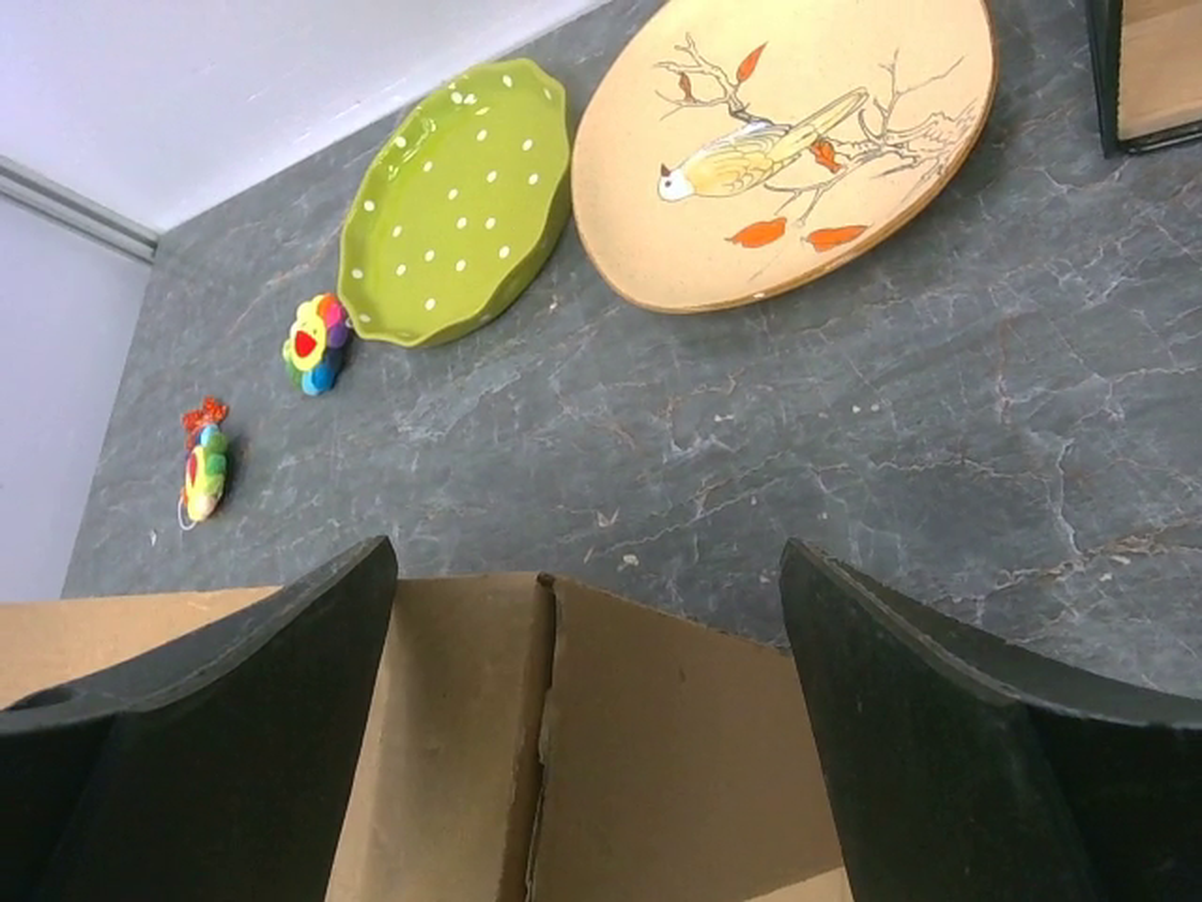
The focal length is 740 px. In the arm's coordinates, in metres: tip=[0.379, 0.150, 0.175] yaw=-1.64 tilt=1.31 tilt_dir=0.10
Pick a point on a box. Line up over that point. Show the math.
Box: at (573, 743)
Where the gripper would land: (830, 645)
Gap right in the picture ≈ 0.003 m
Gap up in the picture ≈ -0.036 m
Picture right, in the arm's axes = (cos(yaw), sin(yaw)) = (cos(-1.64), sin(-1.64)) = (-0.069, -0.998)
Picture up, in the arm's axes = (-sin(yaw), cos(yaw)) = (0.998, -0.069)
Move = gap right × picture right + gap up × picture up = 0.003 × (-0.069, -0.998) + (-0.036) × (0.998, -0.069) = (-0.036, -0.001) m
Target = tip + move = (0.379, 0.150) + (-0.036, -0.001) = (0.343, 0.149) m
Distance to move = √((-0.036)² + (-0.001)²) = 0.036 m
Lined up before moving (within 0.02 m)? 0.036 ≥ 0.02, so no
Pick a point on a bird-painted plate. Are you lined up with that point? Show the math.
Bird-painted plate: at (761, 139)
Where the gripper would land: (830, 645)
Gap right in the picture ≈ 0.004 m
Gap up in the picture ≈ 0.230 m
Picture right, in the arm's axes = (cos(yaw), sin(yaw)) = (cos(-1.64), sin(-1.64)) = (-0.069, -0.998)
Picture up, in the arm's axes = (-sin(yaw), cos(yaw)) = (0.998, -0.069)
Move = gap right × picture right + gap up × picture up = 0.004 × (-0.069, -0.998) + 0.230 × (0.998, -0.069) = (0.229, -0.020) m
Target = tip + move = (0.379, 0.150) + (0.229, -0.020) = (0.608, 0.130) m
Distance to move = √(0.229² + (-0.020)²) = 0.230 m
Lined up (within 0.02 m)? 0.230 ≥ 0.02, so no
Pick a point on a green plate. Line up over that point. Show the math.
Green plate: at (457, 217)
Where the gripper would land: (830, 645)
Gap right in the picture ≈ -0.193 m
Gap up in the picture ≈ 0.277 m
Picture right, in the arm's axes = (cos(yaw), sin(yaw)) = (cos(-1.64), sin(-1.64)) = (-0.069, -0.998)
Picture up, in the arm's axes = (-sin(yaw), cos(yaw)) = (0.998, -0.069)
Move = gap right × picture right + gap up × picture up = -0.193 × (-0.069, -0.998) + 0.277 × (0.998, -0.069) = (0.290, 0.174) m
Target = tip + move = (0.379, 0.150) + (0.290, 0.174) = (0.669, 0.324) m
Distance to move = √(0.290² + 0.174²) = 0.338 m
Lined up before moving (within 0.02 m)? 0.338 ≥ 0.02, so no
